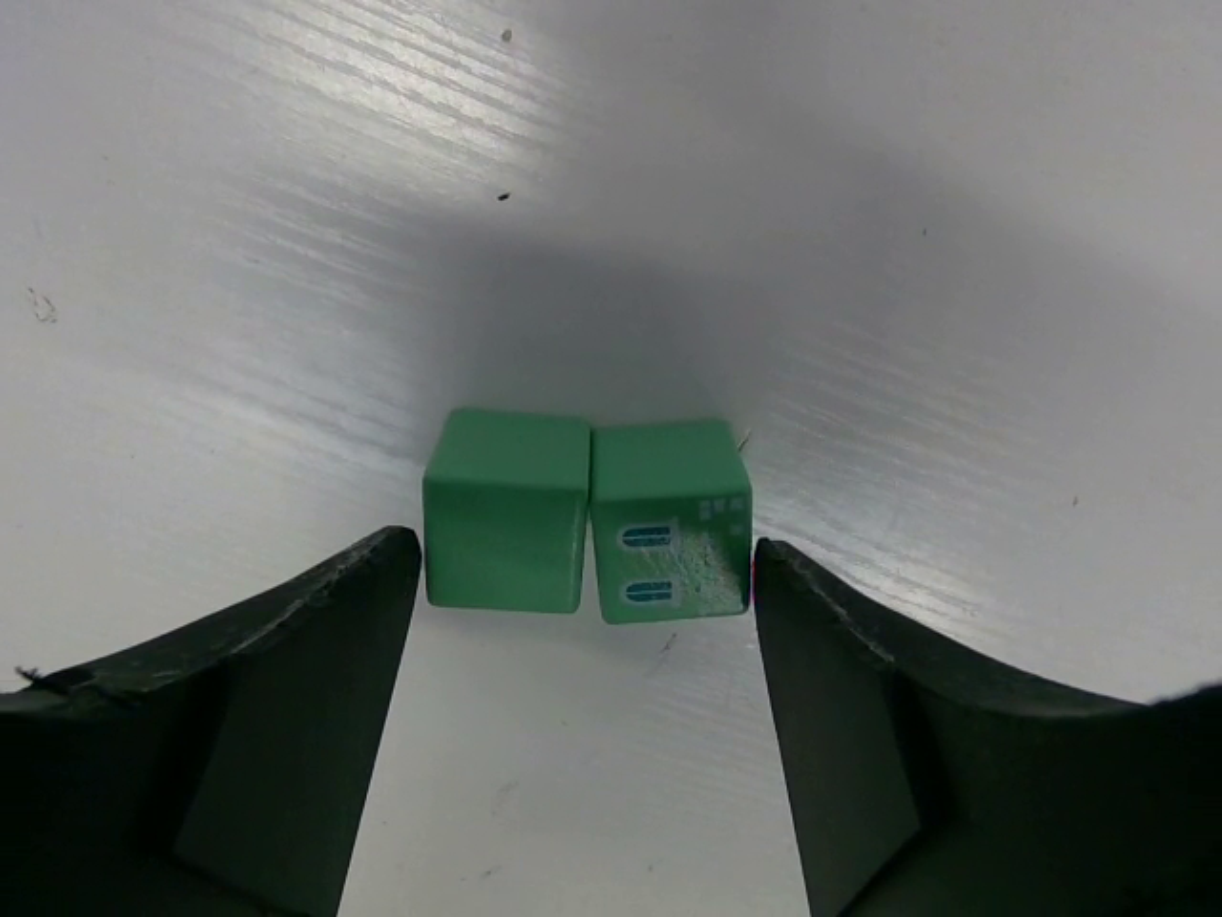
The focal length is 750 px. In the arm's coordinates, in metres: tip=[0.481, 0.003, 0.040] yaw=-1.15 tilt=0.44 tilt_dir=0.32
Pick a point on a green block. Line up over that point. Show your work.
Green block: at (506, 476)
Spot straight below the gripper: (580, 549)
Error right in the image ≈ -0.013 m
Error up in the image ≈ 0.020 m
Image right, in the arm's axes = (cos(yaw), sin(yaw)) = (cos(-1.15), sin(-1.15)) = (0.408, -0.913)
Image up, in the arm's axes = (-sin(yaw), cos(yaw)) = (0.913, 0.408)
Move = error right × image right + error up × image up = -0.013 × (0.408, -0.913) + 0.020 × (0.913, 0.408) = (0.013, 0.020) m
Goal = tip + move = (0.481, 0.003) + (0.013, 0.020) = (0.494, 0.023) m
Distance to move = √(0.013² + 0.020²) = 0.024 m
Lined up already (within 0.02 m)? 0.024 ≥ 0.02, so no
